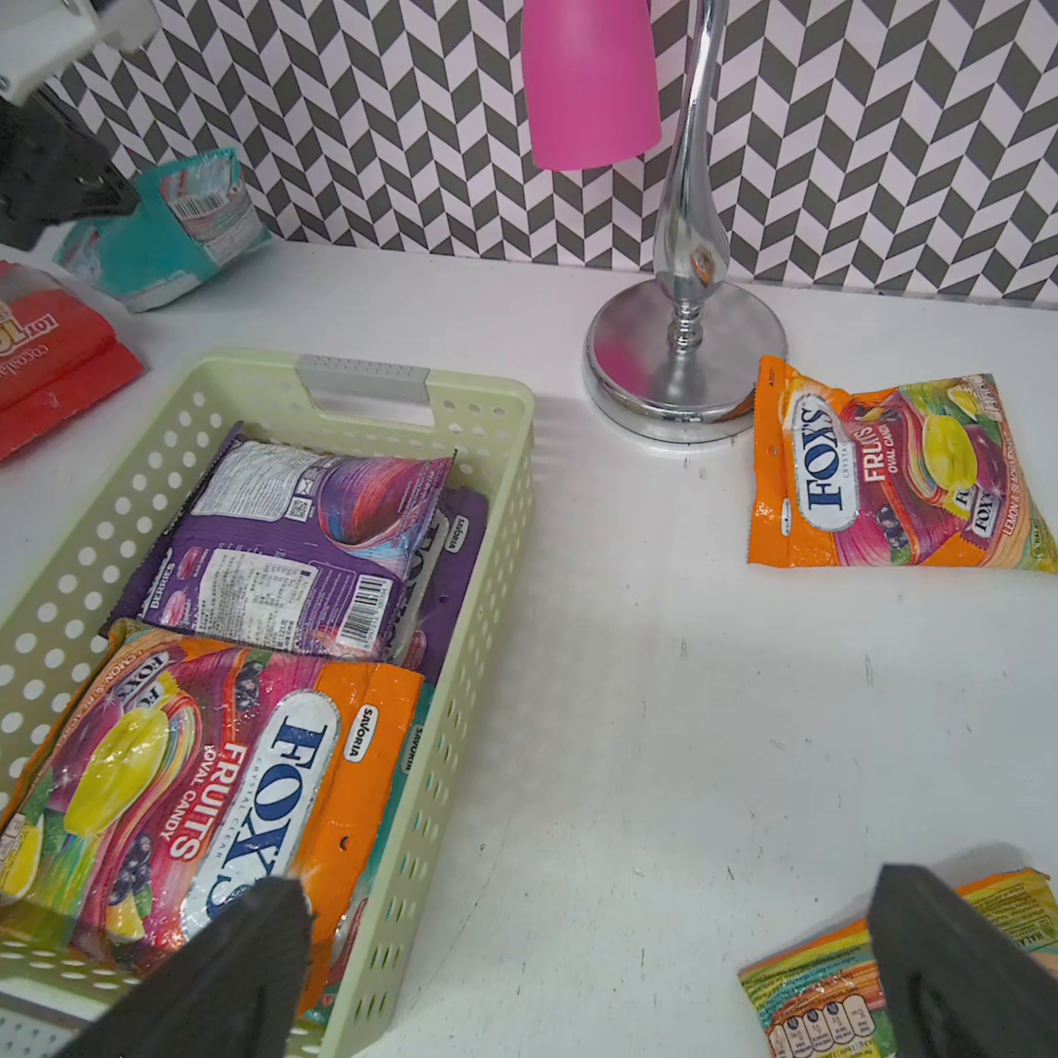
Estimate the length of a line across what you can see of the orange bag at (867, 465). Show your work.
Physical size ~ 15.5 cm
Edges: (756, 461), (1022, 472)
Size in the image = sqrt((1022 - 756)**2 + (472 - 461)**2) = 266 px
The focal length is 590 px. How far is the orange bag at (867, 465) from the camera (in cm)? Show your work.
Depth = focal length * physical size / size in the image = 590 * 15.5 / 266 = 34.4 cm
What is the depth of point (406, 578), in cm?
31.9
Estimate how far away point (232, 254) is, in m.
0.543
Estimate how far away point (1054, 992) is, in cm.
6.4
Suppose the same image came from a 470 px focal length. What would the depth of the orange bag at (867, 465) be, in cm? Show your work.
Depth = focal length * physical size / size in the image = 470 * 15.5 / 266 = 27.4 cm
